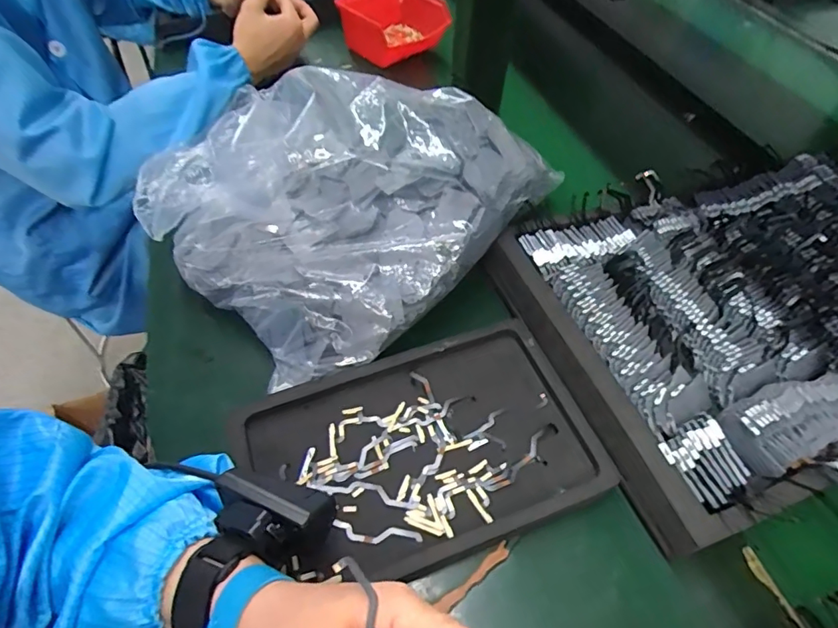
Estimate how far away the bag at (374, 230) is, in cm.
47.7
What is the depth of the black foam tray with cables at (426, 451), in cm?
37.2
